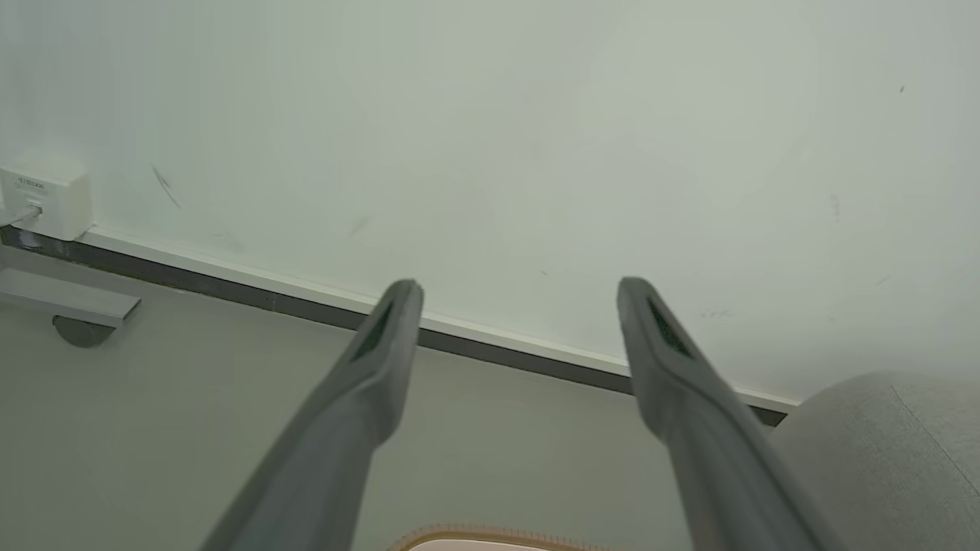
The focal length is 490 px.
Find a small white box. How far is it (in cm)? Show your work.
Location: (45, 181)
Endpoints: (3, 203), (89, 193)
Size in the image = √((89 − 3)² + (203 − 193)²) = 87 px
Actual size ≈ 10.5 cm
Distance from the camera = focal length × actual size ÷ size in the image = 490 × 10.5 ÷ 87 = 59.1 cm
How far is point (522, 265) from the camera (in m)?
0.725
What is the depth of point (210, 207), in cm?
67.0
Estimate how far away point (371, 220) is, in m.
0.682
